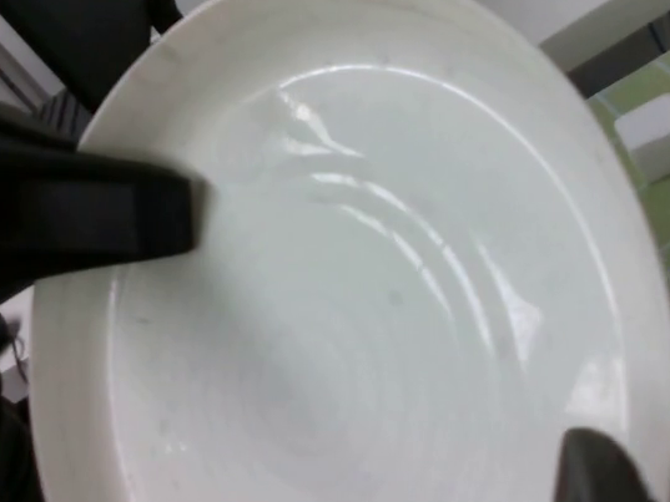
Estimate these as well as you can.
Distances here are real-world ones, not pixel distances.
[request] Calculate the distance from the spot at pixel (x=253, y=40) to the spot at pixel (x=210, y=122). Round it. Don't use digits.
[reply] Three centimetres
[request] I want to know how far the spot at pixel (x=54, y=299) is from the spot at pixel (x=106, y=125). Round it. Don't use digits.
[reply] Five centimetres
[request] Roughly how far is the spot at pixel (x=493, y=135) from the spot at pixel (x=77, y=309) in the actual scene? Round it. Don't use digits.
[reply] Thirteen centimetres
